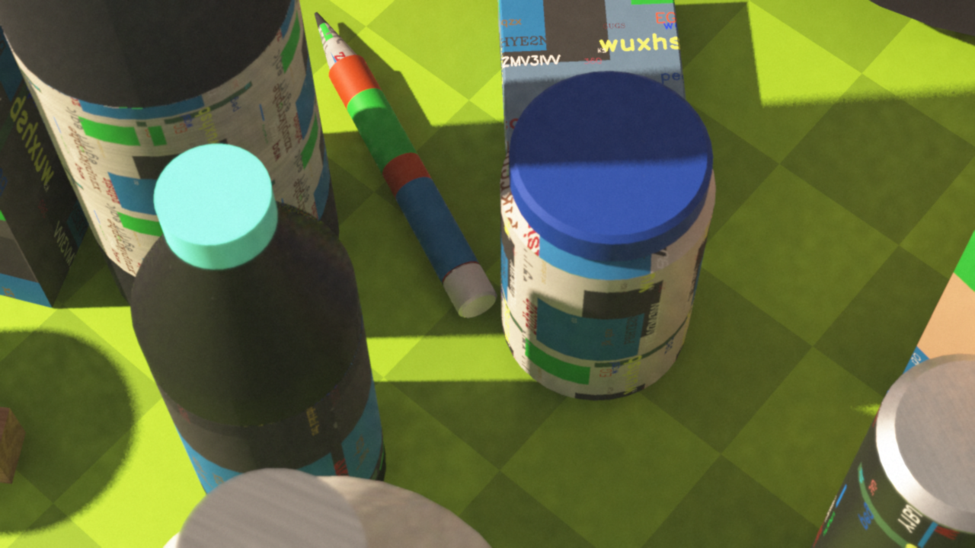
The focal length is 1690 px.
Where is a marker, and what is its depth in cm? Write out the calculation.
Position in the image: (407, 176)
Endpoints: (381, 172), (416, 153)
Size in pixels = sqrt((416 - 381)**2 + (172 - 153)**2) = 40 px
Real size ~ 1.5 cm
Distance from the camera = focal length * real size / size in pixels = 1690 * 1.5 / 40 = 63.4 cm
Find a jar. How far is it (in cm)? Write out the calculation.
Position in the image: (603, 232)
Endpoints: (500, 235), (707, 235)
Size in pixels = 707 - 500 = 207 px
Real size ~ 6.6 cm
Distance from the camera = focal length * real size / size in pixels = 1690 * 6.6 / 207 = 53.9 cm
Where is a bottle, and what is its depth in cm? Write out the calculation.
Position in the image: (254, 327)
Endpoints: (137, 340), (359, 302)
Size in pixels = sqrt((359 - 137)**2 + (340 - 302)**2) = 225 px
Real size ~ 6.3 cm
Distance from the camera = focal length * real size / size in pixels = 1690 * 6.3 / 225 = 47.3 cm
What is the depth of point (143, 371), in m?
0.617
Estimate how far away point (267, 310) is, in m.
0.453
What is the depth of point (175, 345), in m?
0.463
